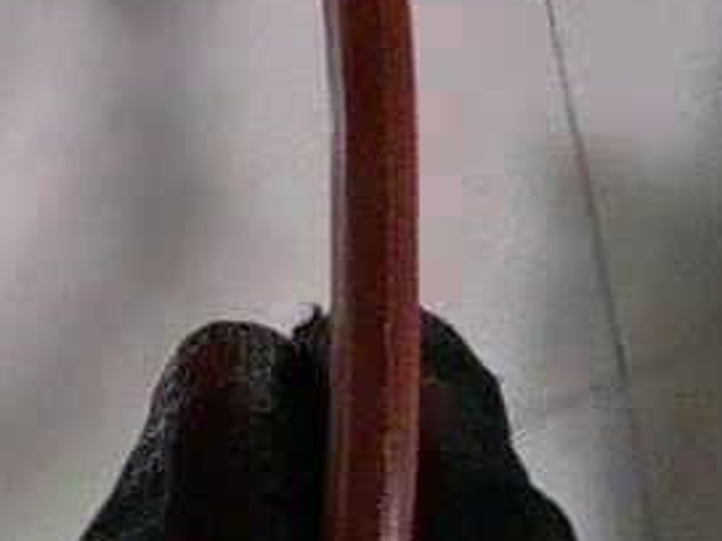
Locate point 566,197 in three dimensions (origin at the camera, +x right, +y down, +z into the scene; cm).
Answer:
(14.8, -5.4, 81.9)

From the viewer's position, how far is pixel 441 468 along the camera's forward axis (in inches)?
2.83

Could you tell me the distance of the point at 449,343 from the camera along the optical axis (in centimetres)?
8.8

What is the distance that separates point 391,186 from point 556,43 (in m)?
0.756

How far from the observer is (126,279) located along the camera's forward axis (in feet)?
2.160

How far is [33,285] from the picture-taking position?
25.04 inches

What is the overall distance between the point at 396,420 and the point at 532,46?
2.452ft

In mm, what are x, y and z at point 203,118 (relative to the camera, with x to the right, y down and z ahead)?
(-101, -96, 664)

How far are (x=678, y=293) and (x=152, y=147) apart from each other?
17.51 inches

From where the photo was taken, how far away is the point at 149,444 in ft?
0.248

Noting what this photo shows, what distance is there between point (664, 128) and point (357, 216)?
0.826m

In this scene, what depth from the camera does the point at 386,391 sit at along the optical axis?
6.3cm

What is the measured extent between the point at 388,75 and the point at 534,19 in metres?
0.742

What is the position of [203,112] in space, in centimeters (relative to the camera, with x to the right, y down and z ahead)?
(-10.1, -9.9, 66.4)

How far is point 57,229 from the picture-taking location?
63.7cm

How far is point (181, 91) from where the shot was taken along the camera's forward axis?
65.6 centimetres

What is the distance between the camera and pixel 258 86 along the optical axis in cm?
67.7
